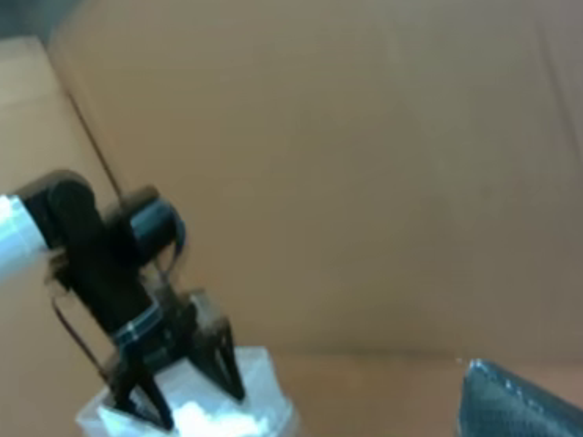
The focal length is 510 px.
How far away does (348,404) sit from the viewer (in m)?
0.798

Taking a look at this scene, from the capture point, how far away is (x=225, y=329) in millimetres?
490

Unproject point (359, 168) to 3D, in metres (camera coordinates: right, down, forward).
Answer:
(0.088, -0.068, 0.709)

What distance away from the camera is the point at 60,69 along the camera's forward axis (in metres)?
0.986

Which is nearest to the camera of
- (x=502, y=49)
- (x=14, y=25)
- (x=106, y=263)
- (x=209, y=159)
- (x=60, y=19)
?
(x=106, y=263)

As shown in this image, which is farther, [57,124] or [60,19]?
[57,124]

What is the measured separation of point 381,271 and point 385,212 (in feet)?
0.317

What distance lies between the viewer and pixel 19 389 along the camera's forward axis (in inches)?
36.70

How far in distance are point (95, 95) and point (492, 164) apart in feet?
2.348

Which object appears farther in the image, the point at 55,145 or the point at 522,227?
the point at 55,145

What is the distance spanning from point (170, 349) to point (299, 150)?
0.383 meters

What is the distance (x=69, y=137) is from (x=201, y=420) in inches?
26.31

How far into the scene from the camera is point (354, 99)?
0.667 m

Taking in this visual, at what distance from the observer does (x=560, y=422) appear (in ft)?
0.250

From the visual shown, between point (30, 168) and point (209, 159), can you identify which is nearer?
point (209, 159)

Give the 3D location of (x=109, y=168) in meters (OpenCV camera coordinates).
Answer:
(-0.391, -0.106, 1.048)

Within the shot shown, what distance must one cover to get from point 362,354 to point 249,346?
257 mm

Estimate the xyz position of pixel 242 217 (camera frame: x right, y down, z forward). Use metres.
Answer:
(-0.085, -0.002, 0.871)

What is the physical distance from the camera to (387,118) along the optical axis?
2.152 feet

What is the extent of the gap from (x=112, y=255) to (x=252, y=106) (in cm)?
37.4

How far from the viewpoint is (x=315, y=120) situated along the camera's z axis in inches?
27.98

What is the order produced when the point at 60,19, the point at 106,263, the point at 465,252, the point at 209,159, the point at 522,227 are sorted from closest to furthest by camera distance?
the point at 106,263, the point at 522,227, the point at 465,252, the point at 209,159, the point at 60,19

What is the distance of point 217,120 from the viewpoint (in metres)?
0.803
